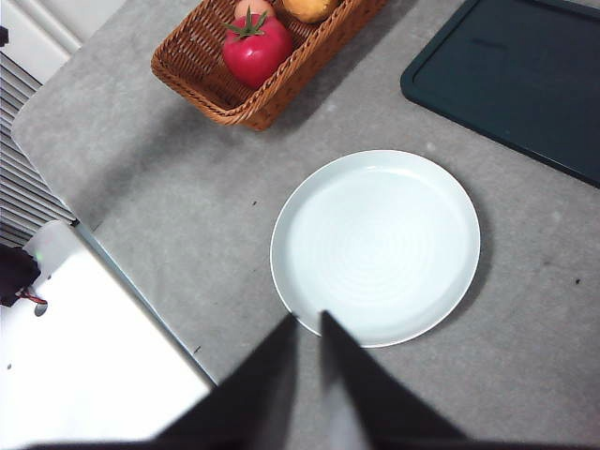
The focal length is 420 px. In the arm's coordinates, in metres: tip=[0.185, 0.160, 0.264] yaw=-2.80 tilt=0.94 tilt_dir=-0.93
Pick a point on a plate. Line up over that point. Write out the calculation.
Plate: pixel (375, 245)
Spot straight below the gripper: (424, 410)
Offset right in the image ≈ -0.025 m
Offset up in the image ≈ 0.136 m
Image right, in the arm's axes = (cos(yaw), sin(yaw)) = (cos(-2.80), sin(-2.80)) = (-0.942, -0.335)
Image up, in the arm's axes = (-sin(yaw), cos(yaw)) = (0.335, -0.942)
Move = offset right × image right + offset up × image up = -0.025 × (-0.942, -0.335) + 0.136 × (0.335, -0.942) = (0.069, -0.120) m
Target = tip + move = (0.185, 0.160) + (0.069, -0.120) = (0.254, 0.040) m
Length of the move = √(0.069² + (-0.120)²) = 0.138 m
Lined up already (within 0.02 m)? 0.138 ≥ 0.02, so no
